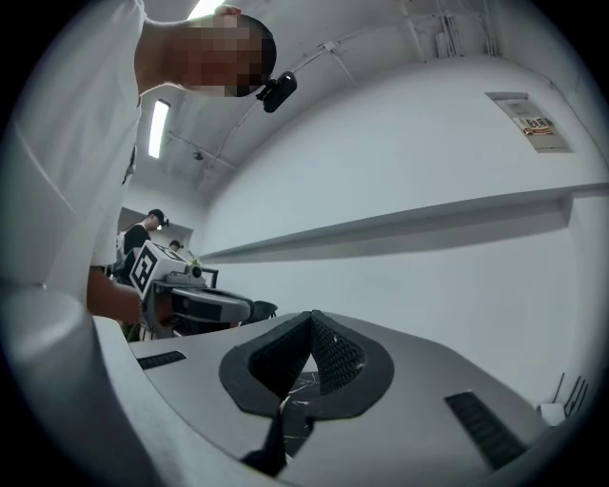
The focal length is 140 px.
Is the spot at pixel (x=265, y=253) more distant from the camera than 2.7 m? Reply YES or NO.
NO
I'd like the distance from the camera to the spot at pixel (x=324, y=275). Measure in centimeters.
89.1 cm.
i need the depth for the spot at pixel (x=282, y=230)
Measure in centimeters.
I'd say 104.7 cm.
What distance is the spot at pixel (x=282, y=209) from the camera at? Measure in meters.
About 1.122 m.
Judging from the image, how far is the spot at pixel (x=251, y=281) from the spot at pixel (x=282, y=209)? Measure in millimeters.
They're about 794 mm apart.
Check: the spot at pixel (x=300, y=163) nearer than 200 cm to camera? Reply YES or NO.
YES
